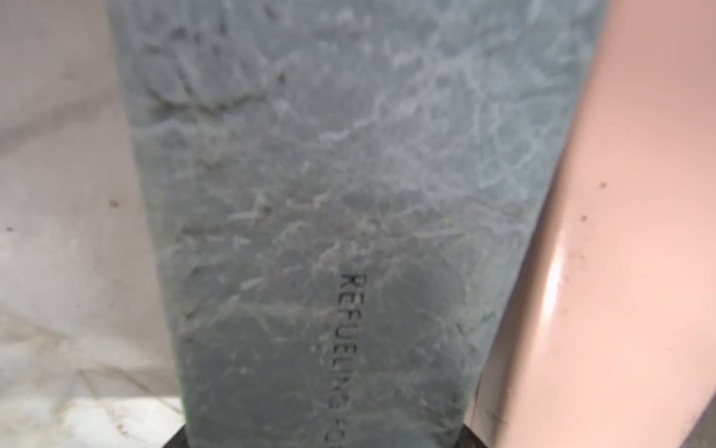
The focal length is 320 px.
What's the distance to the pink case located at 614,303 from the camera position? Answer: 7.4cm or so.
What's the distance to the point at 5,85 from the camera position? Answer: 5.7cm or so.
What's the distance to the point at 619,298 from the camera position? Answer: 7.4cm or so.
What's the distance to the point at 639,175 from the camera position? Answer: 6.4cm or so.
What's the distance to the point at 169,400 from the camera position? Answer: 9.2cm or so.
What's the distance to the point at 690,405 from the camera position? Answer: 9.6cm or so.
